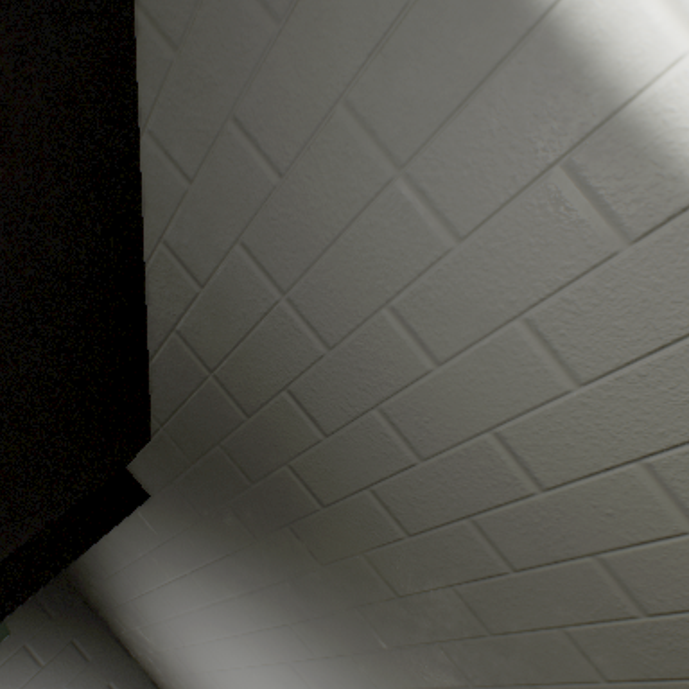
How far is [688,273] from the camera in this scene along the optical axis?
3.07 feet

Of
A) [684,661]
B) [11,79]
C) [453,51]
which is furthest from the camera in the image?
[684,661]

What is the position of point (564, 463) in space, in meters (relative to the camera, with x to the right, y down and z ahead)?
(0.42, 0.24, 1.17)

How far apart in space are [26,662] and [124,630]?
0.55 meters

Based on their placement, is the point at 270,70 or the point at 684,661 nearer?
the point at 270,70

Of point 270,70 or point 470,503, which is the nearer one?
point 270,70

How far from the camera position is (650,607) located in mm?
1207

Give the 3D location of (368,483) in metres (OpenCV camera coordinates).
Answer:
(0.06, 0.36, 1.47)

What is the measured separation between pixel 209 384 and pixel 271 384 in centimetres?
24

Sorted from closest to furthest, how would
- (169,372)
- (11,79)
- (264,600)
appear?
(11,79), (169,372), (264,600)

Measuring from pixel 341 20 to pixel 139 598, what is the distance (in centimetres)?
266

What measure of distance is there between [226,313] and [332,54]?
643mm

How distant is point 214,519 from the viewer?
194 centimetres

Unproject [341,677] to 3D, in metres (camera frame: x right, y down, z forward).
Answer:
(-0.01, 1.20, 1.97)

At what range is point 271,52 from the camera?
1.10 metres

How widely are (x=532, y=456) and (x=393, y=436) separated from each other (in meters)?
0.30

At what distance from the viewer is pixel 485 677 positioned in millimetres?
1563

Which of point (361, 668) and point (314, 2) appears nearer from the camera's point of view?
point (314, 2)

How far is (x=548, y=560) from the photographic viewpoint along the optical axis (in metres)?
1.29

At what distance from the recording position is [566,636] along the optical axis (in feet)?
4.43

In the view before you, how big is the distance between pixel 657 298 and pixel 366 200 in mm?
510

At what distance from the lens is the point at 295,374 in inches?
56.3

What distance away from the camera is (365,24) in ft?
3.30
